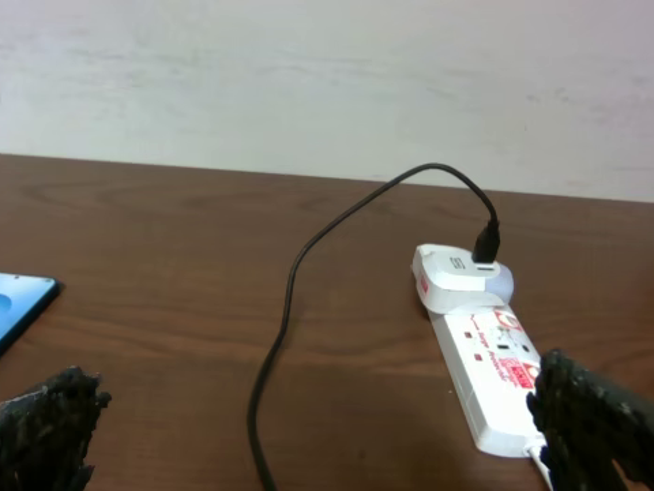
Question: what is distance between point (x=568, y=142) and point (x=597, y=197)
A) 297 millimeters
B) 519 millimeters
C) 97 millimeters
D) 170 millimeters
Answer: C

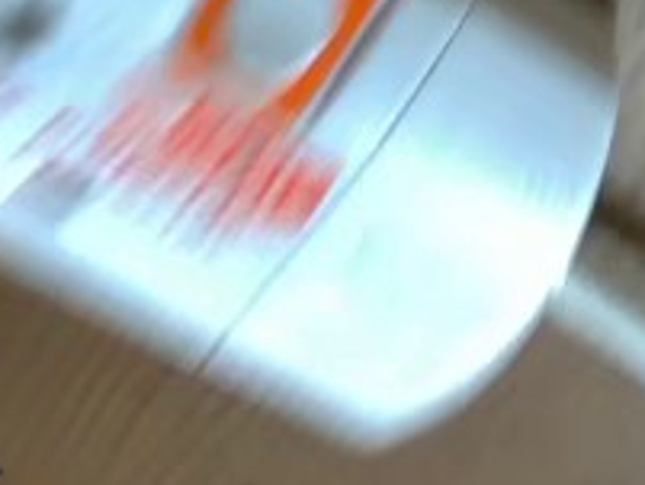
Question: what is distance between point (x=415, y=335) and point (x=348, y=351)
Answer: 10 millimeters

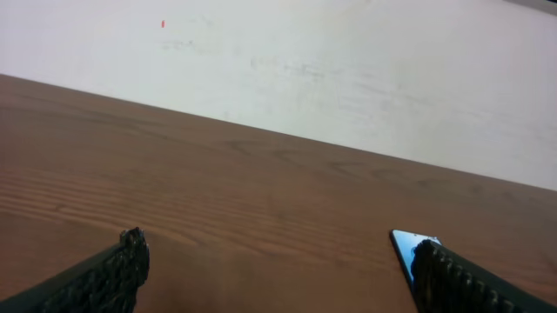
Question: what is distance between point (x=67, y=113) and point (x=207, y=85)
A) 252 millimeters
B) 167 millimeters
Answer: A

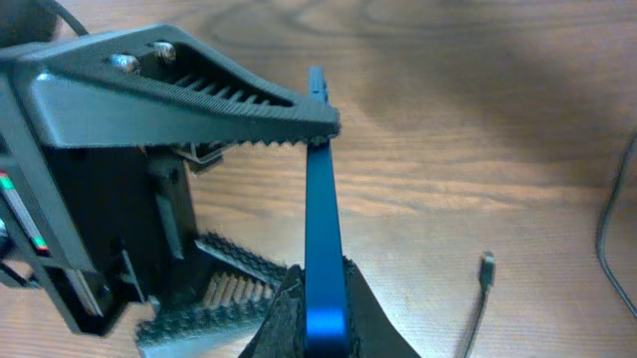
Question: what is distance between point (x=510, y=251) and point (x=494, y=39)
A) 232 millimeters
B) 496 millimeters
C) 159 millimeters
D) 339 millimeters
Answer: A

